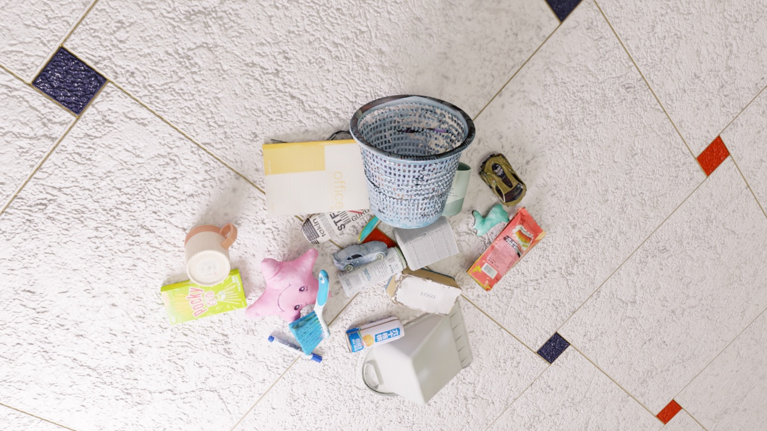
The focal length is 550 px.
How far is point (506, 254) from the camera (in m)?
1.278
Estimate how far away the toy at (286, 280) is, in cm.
115.6
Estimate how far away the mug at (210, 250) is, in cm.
104.7
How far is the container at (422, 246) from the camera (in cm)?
120.8
